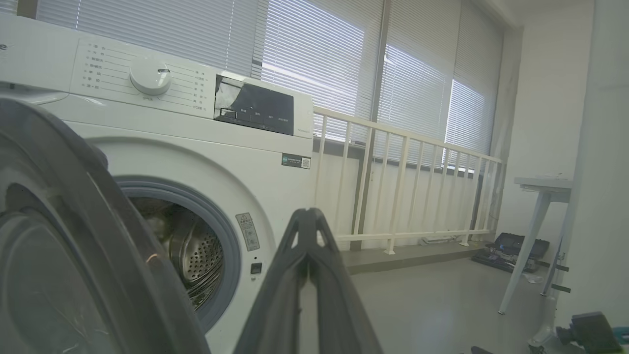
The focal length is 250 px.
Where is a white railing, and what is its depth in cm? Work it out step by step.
Position in the image: (433, 226)
Endpoints: (386, 239), (413, 132)
Apparent size = √((413 - 386)² + (239 - 132)²) = 110 px
Actual size ≈ 73.8 cm
Depth = focal length × actual size / apparent size = 250 × 73.8 / 110 = 167.7 cm
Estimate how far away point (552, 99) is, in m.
1.949
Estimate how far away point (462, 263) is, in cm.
180.0
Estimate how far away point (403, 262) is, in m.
1.609
